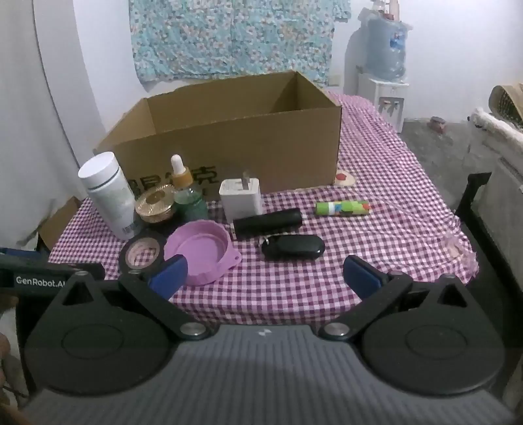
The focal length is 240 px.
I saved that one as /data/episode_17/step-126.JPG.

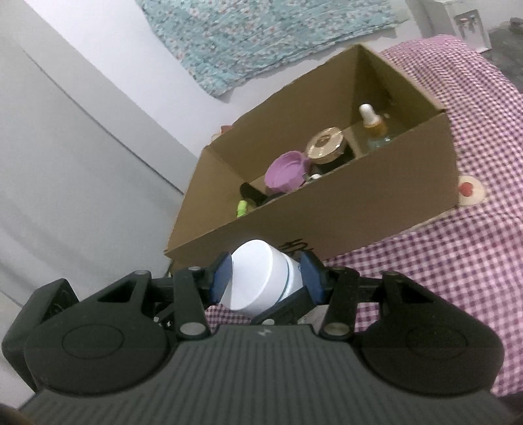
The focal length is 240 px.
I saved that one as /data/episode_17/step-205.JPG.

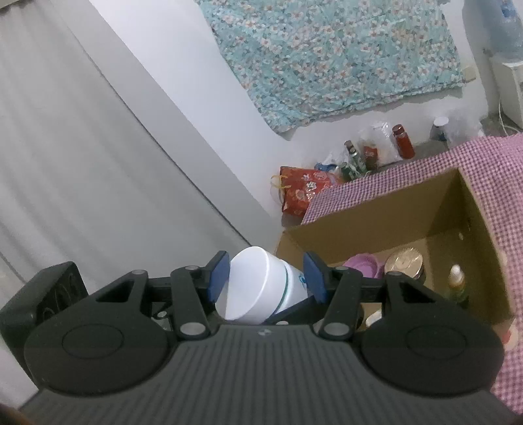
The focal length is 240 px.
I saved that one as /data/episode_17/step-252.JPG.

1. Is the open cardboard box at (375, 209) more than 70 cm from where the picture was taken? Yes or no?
No.
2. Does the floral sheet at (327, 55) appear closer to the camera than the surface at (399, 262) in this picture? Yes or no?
No.
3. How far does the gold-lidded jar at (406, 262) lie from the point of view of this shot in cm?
Somewhere near 32.0 cm.
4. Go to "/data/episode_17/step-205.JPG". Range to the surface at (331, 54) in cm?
It's roughly 123.8 cm from the lens.
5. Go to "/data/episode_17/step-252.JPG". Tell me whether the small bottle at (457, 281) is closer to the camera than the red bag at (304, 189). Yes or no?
Yes.
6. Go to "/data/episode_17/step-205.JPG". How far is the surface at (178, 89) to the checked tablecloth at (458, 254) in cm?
Estimated: 146.7 cm.
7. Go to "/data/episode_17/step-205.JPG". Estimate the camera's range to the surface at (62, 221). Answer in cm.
Maybe 86.2 cm.
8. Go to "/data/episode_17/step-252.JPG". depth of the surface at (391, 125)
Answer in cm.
Maybe 131.6 cm.
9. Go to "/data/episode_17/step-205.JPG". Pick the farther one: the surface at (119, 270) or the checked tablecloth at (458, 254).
The farther one is the surface at (119, 270).
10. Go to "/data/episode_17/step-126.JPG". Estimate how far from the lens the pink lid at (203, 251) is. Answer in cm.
The depth is 32.5 cm.
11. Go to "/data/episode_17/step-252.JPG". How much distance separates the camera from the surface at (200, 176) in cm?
About 129.5 cm.
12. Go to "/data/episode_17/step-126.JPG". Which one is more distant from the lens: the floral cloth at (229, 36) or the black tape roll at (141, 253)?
It would be the floral cloth.
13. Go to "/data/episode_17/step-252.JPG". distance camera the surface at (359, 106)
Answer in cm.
131.3 cm.
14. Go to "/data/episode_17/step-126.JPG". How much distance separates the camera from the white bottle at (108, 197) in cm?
30.5 cm or so.
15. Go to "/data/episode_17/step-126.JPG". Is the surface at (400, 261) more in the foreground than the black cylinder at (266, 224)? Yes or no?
Yes.
